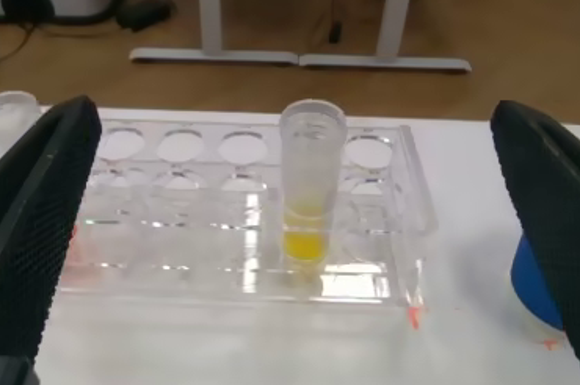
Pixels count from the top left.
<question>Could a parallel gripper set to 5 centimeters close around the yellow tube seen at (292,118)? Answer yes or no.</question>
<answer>Yes.</answer>
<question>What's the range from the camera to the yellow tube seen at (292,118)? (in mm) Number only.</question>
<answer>234</answer>
